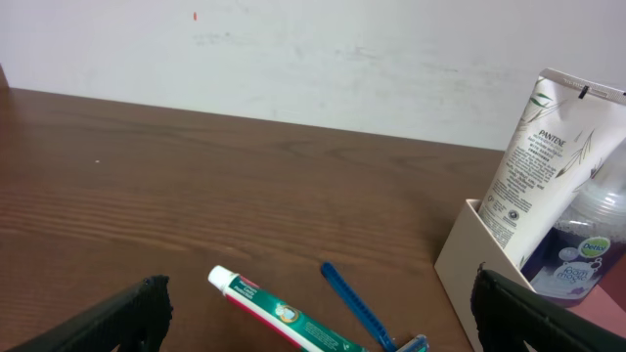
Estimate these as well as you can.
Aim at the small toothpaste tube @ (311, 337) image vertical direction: down
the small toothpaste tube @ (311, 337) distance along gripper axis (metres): 0.094
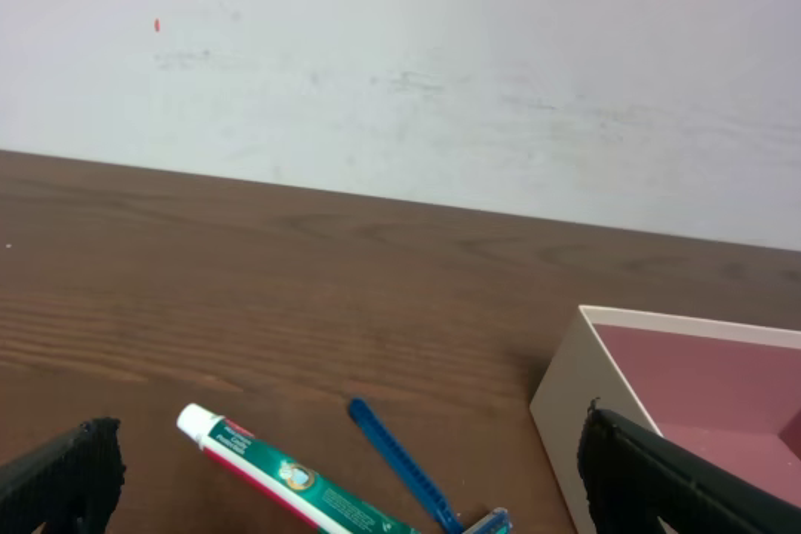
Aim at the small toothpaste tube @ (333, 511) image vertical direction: down
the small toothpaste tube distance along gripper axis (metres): 0.094
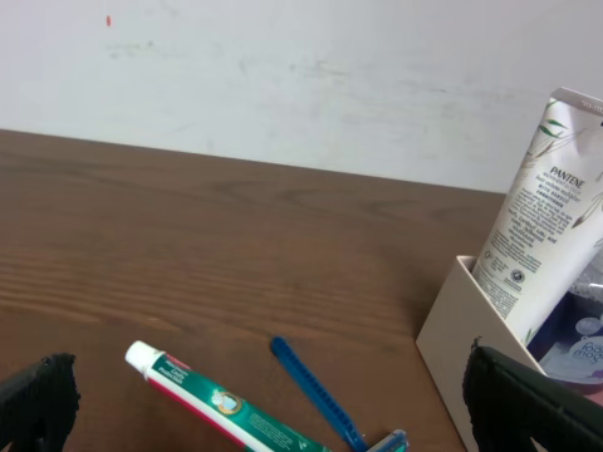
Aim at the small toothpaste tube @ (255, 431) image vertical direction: down
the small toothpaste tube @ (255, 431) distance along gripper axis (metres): 0.096
